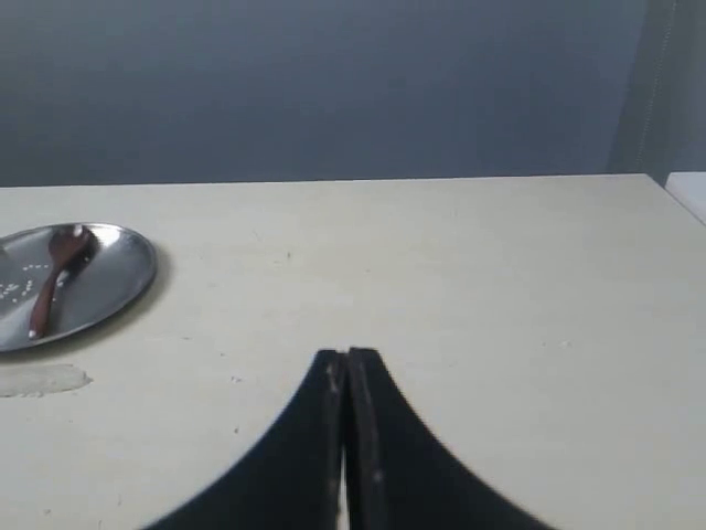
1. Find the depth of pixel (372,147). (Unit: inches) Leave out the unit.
36.8
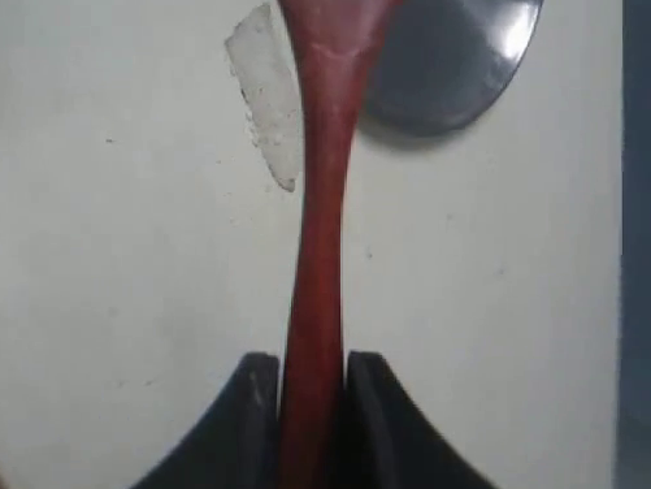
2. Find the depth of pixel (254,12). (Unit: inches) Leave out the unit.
11.5
